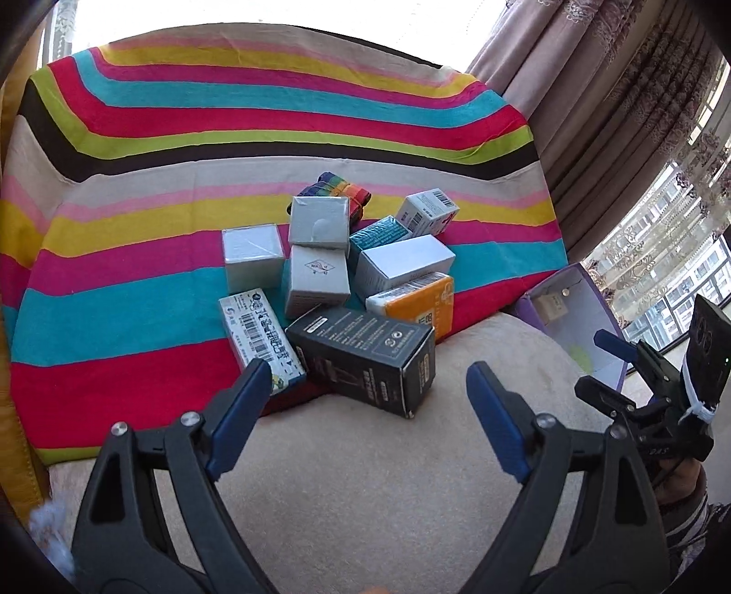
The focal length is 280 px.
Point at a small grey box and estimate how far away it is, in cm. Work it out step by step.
Position in the image: (318, 273)
Edge pixels: (287, 281), (348, 281)
Apparent span = 348 - 287 = 61 px
Real span ≈ 4.1 cm
Depth = focal length · real span / apparent span = 280 · 4.1 / 61 = 18.8 cm
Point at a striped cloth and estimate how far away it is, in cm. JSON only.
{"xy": [150, 143], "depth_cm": 25.5}
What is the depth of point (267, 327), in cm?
16.6
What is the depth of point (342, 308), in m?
0.177
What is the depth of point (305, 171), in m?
0.314
